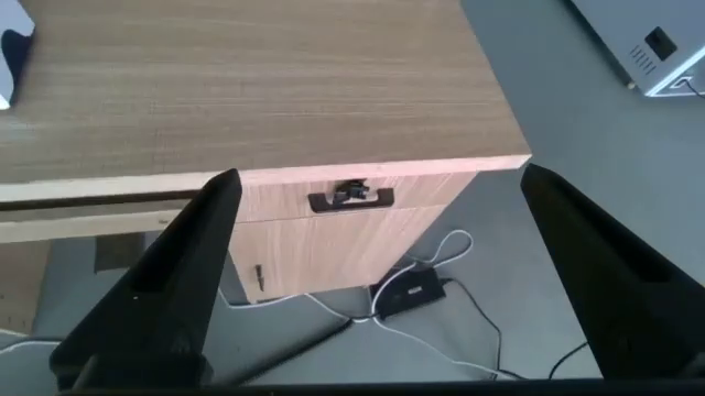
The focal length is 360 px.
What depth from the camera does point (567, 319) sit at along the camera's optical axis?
1183 mm

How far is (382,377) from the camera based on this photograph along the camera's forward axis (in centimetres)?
100.0

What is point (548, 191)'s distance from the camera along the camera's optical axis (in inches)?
4.22

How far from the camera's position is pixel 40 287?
801 mm

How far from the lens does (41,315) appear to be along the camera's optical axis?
782 millimetres

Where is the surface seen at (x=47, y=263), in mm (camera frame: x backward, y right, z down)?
(-823, -711, 154)

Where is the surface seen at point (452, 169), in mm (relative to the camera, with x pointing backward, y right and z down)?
(-394, 110, -30)

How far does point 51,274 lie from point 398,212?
838 mm

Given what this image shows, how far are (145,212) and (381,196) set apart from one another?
0.857 ft

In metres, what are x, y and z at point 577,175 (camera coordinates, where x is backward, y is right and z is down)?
(-1.459, 0.926, -0.091)

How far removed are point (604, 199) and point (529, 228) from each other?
16.76 inches

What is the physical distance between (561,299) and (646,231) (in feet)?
1.761

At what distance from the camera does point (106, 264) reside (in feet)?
2.796

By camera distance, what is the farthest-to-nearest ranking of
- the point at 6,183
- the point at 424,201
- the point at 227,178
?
the point at 424,201 > the point at 6,183 > the point at 227,178

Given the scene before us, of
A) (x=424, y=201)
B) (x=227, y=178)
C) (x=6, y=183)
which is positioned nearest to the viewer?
(x=227, y=178)

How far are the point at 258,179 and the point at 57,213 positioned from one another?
0.204 m

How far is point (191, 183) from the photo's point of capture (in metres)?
0.307

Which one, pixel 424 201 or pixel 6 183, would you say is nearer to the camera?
pixel 6 183

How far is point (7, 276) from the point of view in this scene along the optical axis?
795mm

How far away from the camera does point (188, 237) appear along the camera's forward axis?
0.282ft

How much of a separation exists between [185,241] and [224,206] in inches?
0.75
